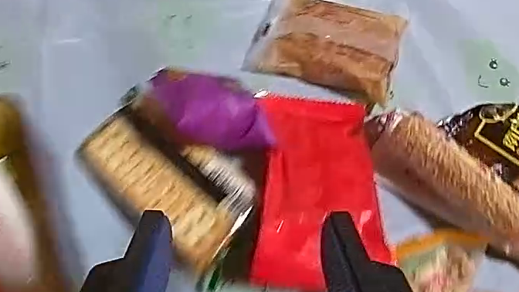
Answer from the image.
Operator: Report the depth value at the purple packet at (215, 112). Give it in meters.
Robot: 0.219 m
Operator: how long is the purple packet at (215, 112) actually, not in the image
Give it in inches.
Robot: 2.3 in
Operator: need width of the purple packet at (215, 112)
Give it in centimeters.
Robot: 3.4 cm
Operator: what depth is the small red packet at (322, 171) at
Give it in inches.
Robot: 8.9 in
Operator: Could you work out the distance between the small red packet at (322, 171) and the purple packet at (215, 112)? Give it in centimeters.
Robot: 5.9 cm
